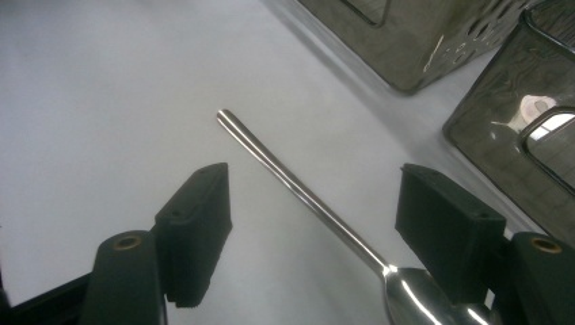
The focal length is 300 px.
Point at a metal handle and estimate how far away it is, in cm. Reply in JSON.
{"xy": [228, 119], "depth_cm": 18.8}
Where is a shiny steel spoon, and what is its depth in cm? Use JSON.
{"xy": [419, 305], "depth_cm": 10.8}
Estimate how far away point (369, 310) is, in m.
0.135
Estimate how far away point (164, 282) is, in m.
0.068
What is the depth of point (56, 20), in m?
0.239
